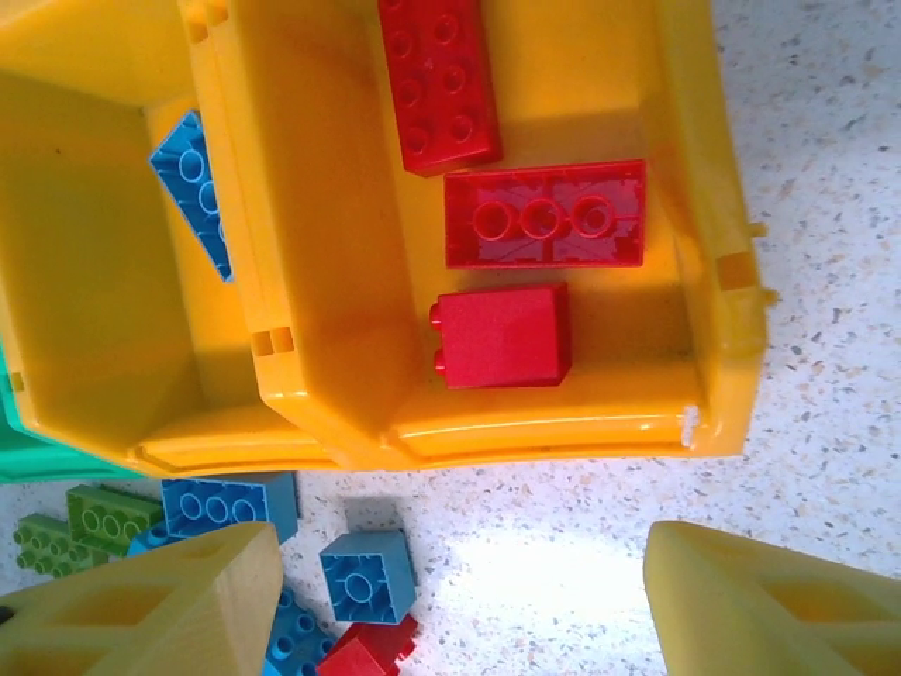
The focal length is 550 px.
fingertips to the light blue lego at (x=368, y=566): 1.5 inches to the left / 4.5 inches down / 3.9 inches forward
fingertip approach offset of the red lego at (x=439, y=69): 5.3 inches
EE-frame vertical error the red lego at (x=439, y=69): 2.9 inches up
